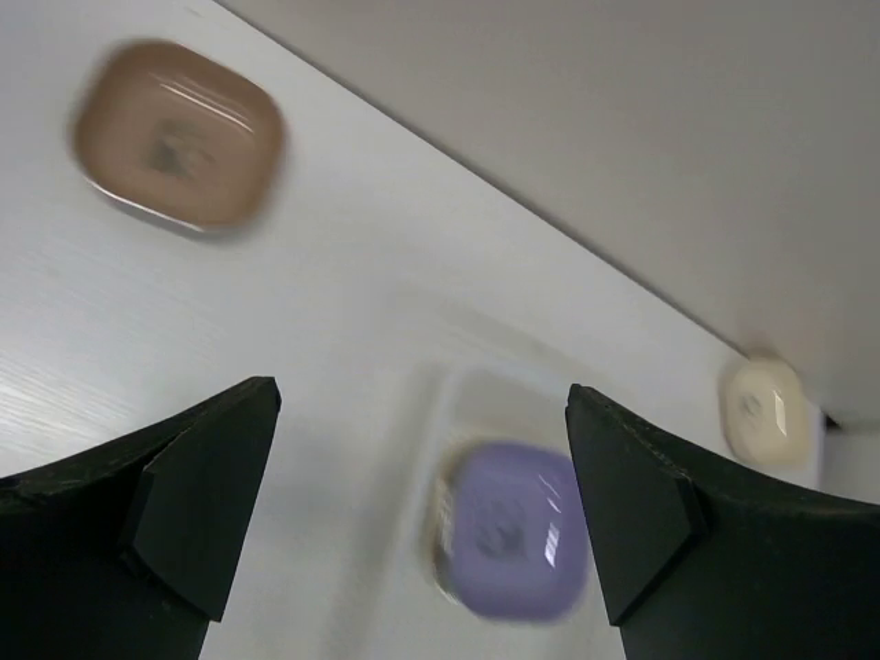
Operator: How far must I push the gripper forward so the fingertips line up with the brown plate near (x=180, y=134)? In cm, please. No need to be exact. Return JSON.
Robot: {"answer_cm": 33}
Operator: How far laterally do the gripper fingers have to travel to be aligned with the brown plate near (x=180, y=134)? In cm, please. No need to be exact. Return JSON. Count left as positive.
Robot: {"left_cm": 21}
